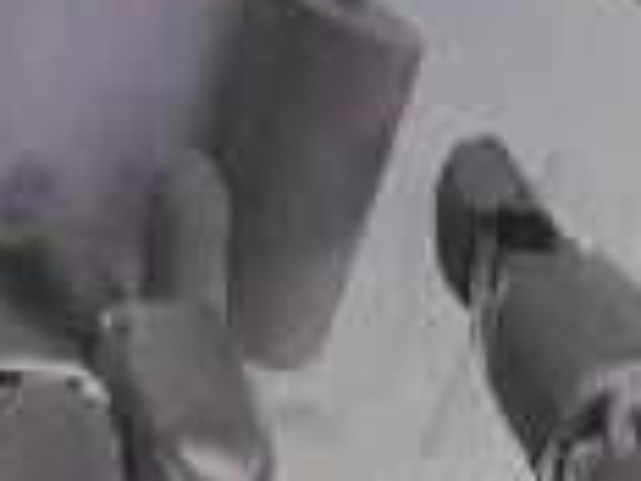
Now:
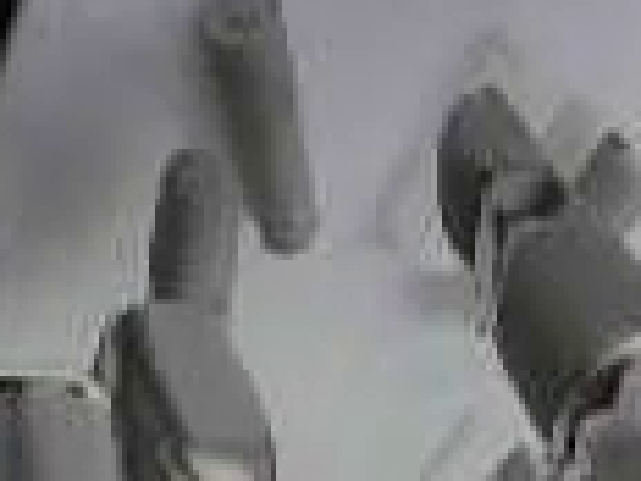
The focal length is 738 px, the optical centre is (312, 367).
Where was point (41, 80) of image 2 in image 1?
out of view
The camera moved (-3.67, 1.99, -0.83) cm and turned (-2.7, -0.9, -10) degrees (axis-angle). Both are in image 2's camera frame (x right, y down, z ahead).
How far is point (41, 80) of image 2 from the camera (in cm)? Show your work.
Same point in image 1: out of view, so can't triangulate
Depth ≈ 12.2 cm
